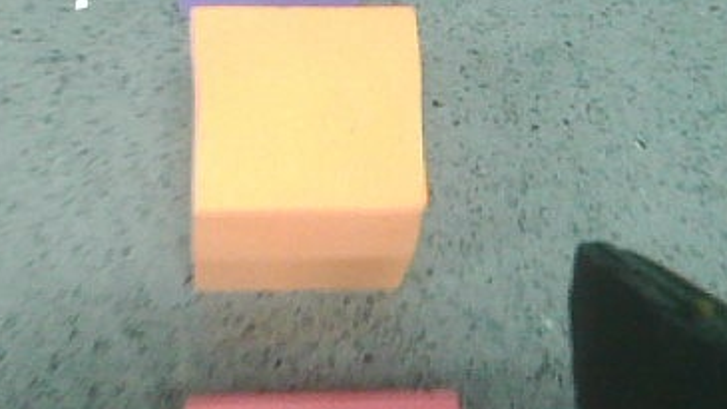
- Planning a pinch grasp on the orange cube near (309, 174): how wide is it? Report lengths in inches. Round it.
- around 2 inches
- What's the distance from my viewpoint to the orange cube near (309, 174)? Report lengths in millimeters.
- around 235 millimeters
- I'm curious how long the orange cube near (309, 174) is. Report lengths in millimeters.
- around 78 millimeters
